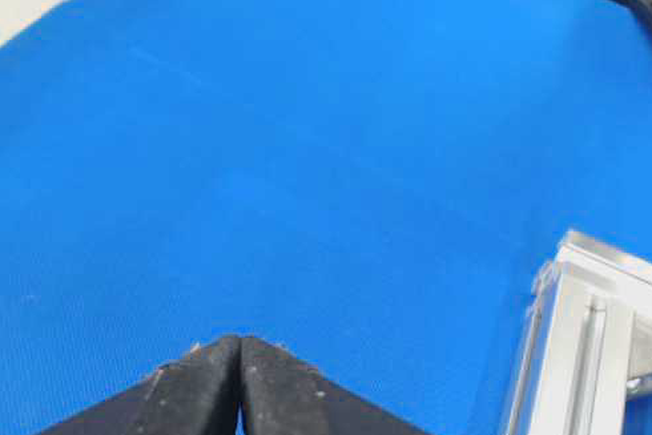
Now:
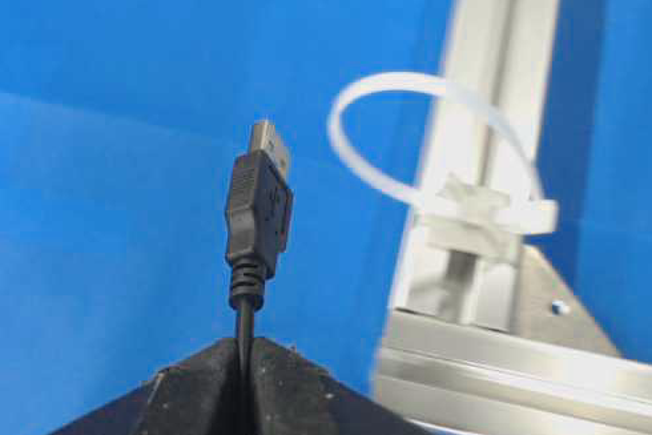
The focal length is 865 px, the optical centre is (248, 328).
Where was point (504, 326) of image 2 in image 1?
out of view
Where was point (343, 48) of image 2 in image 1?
out of view
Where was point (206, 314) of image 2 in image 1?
out of view
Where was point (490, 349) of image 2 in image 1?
out of view
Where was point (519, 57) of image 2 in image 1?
out of view
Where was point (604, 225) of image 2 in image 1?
out of view
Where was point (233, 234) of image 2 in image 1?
out of view
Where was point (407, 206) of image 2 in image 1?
out of view
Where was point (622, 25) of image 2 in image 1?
out of view
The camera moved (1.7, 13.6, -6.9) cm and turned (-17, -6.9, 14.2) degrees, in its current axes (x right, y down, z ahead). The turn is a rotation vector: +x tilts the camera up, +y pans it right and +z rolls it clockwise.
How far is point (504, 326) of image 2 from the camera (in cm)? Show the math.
Match in image 1: out of view, so can't triangulate
Estimated depth ≈ 21.9 cm
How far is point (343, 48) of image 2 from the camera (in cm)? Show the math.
Match in image 1: out of view, so can't triangulate
Estimated depth ≈ 29.1 cm
